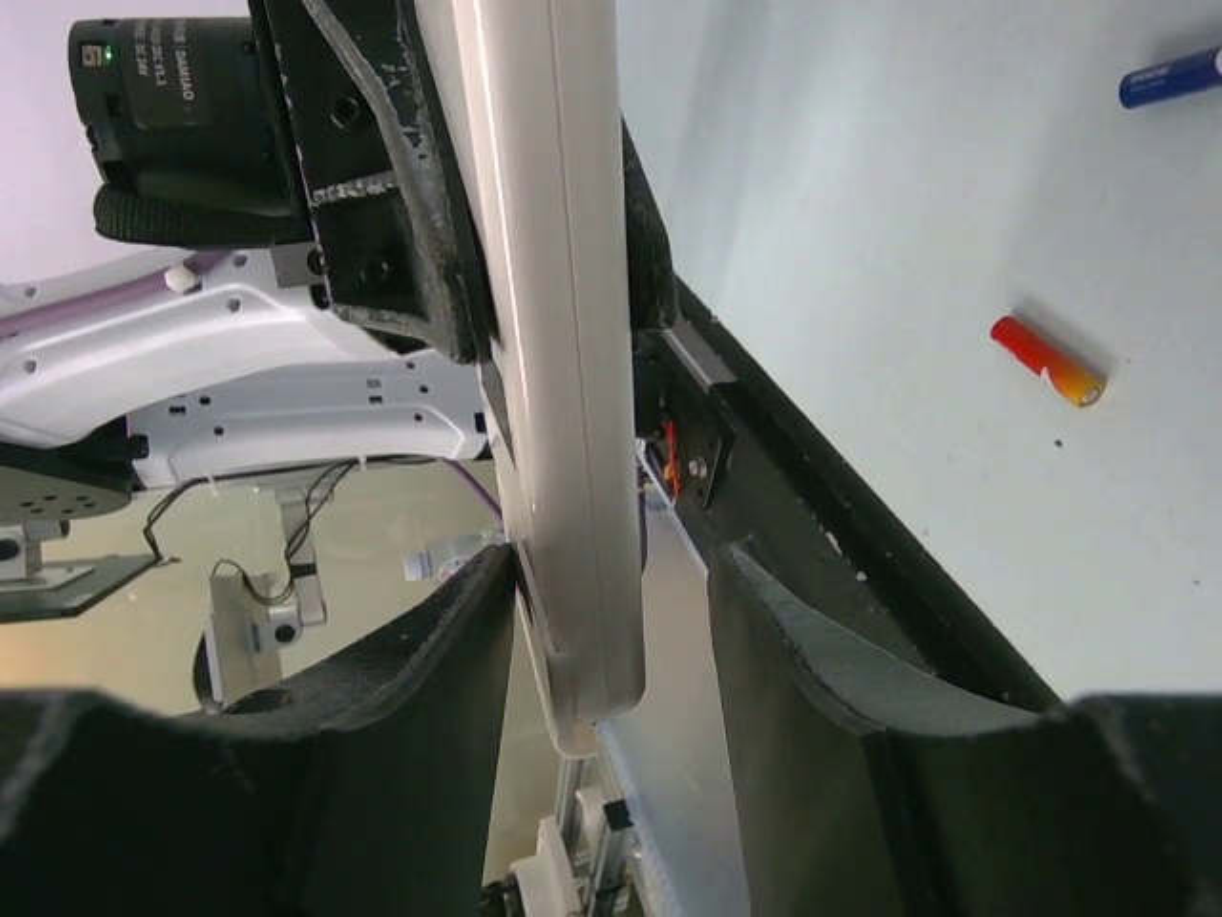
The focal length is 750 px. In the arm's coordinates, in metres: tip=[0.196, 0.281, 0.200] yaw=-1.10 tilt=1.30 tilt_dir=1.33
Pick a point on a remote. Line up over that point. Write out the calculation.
Remote: pixel (564, 383)
Going straight down, the gripper lands: right of the picture
Offset right in the picture: about 0.044 m, after correcting for the viewing angle (in raw pixels, the point is left of the landing spot)
Offset up in the picture: about 0.038 m
Picture right, in the arm's axes = (cos(yaw), sin(yaw)) = (cos(-1.10), sin(-1.10)) = (0.454, -0.891)
Picture up, in the arm's axes = (-sin(yaw), cos(yaw)) = (0.891, 0.454)
Move = offset right * picture right + offset up * picture up = 0.044 * (0.454, -0.891) + 0.038 * (0.891, 0.454) = (0.054, -0.022) m
New position = tip + move = (0.196, 0.281) + (0.054, -0.022) = (0.250, 0.259) m
Length of the move = sqrt(0.054^2 + (-0.022)^2) = 0.058 m
Lined up already (within 0.02 m)? 0.058 >= 0.02, so no
